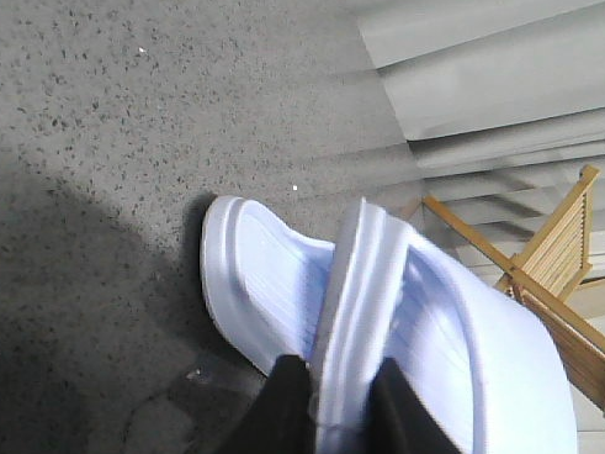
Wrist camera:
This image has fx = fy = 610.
The image puts the point at (548, 374) at a depth of 5.8 inches.
The point at (407, 189) and the point at (463, 299) differ in depth, and the closer of them is the point at (463, 299).
Seen from the camera, the point at (168, 11) lies at a depth of 12.8 inches.
Between the point at (284, 135) and the point at (489, 170), the one that comes first in depth is the point at (284, 135).
The depth of the point at (191, 375) is 12.0 inches.
